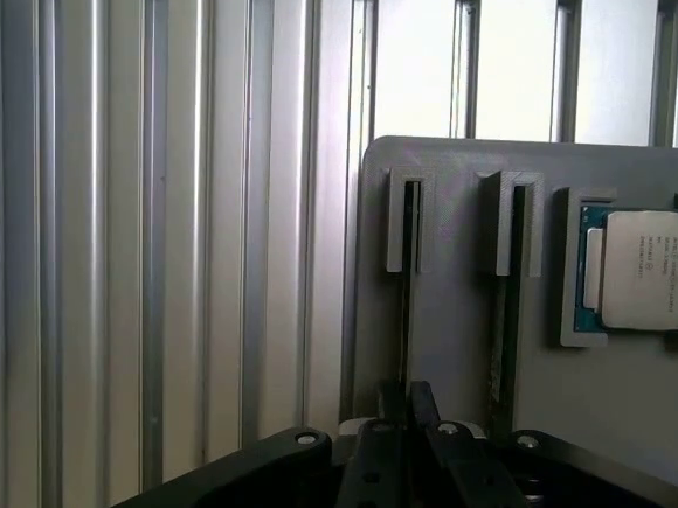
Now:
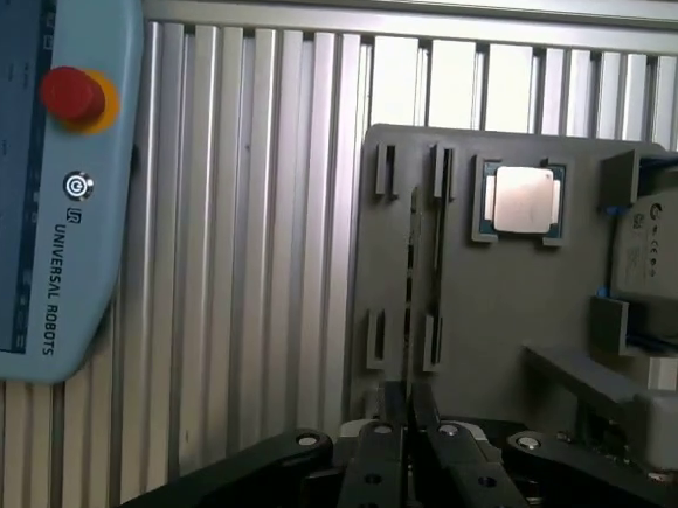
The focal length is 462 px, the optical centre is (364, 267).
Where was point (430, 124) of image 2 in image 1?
[479, 131]
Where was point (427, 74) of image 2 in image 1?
[470, 44]
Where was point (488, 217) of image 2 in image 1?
[589, 304]
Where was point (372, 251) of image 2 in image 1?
[380, 360]
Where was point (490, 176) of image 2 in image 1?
[593, 230]
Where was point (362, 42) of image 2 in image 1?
out of view
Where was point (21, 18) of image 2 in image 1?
out of view
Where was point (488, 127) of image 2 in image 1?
[580, 133]
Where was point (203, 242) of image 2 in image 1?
[90, 346]
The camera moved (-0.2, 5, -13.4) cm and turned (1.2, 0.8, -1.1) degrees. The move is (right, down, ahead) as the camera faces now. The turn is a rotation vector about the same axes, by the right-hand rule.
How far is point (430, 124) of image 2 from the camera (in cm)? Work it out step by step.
In image 1: (479, 131)
Lens distortion: small
With the camera's turn undone = (479, 131) rotated by (-1.2, -0.8, 1.1) degrees = (474, 144)
Disparity in x = 474 - 430 = 44 px
Pixels from centre = 474 - 364 = 110 px
Depth = (focal length * move right - pixels from centre * move ahead) / disparity = (462 * (-0.2) - 110 * (-13.4)) / 44 = (-92.4 - (-1474)) / 44 = 1381.6 / 44 = 31.4 cm
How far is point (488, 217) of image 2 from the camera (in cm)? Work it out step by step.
In image 1: (589, 304)
Lens distortion: small
With the camera's turn undone = (589, 304) rotated by (-1.2, -0.8, 1.1) degrees = (581, 318)
Disparity in y = 318 - 217 = 101 px
Pixels from centre = 318 - 267 = 51 px
Depth = (focal length * move down - pixels from centre * move ahead) / disparity = (462 * 5 - 51 * (-13.4)) / 101 = (2310 - (-683.4)) / 101 = 2993.4 / 101 = 29.6 cm
